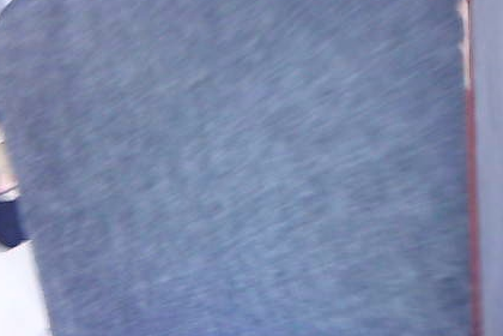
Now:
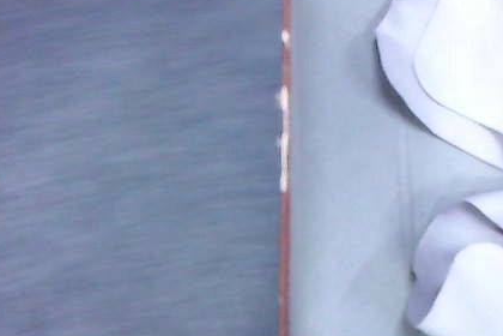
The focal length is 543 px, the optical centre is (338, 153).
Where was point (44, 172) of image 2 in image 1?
[380, 67]
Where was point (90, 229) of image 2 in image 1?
[423, 119]
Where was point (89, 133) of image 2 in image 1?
[421, 31]
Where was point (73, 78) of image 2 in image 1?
out of view
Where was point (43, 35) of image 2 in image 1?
out of view
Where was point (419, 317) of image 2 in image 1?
out of view
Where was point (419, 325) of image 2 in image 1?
out of view
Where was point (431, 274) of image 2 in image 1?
out of view
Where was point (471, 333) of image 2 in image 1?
out of view
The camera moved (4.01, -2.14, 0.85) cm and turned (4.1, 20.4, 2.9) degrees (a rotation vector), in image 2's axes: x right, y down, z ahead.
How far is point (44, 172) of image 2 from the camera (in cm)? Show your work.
Match in image 1: (380, 67)
Lens distortion: small
With the camera's turn undone = (380, 67) rotated by (-4.1, -20.4, -2.9) degrees = (179, 107)
Shift in x = 179 - 44 = 135 px
Pixels from centre = 179 - 338 = -159 px
Depth = (focal length * move right - pixels from centre * move ahead) / shift = (543 * 4.01 - (-159) * 0.85) / 135 = (2177.43 - (-135.15)) / 135 = 2312.58 / 135 = 17.1 cm
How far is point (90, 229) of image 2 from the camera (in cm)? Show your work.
Match in image 1: (423, 119)
Lens distortion: small
With the camera's turn undone = (423, 119) rotated by (-4.1, -20.4, -2.9) degrees = (227, 159)
Shift in x = 227 - 90 = 137 px
Pixels from centre = 227 - 338 = -111 px
Depth = (focal length * move right - pixels from centre * move ahead) / shift = (543 * 4.01 - (-111) * 0.85) / 137 = (2177.43 - (-94.35)) / 137 = 2271.78 / 137 = 16.6 cm
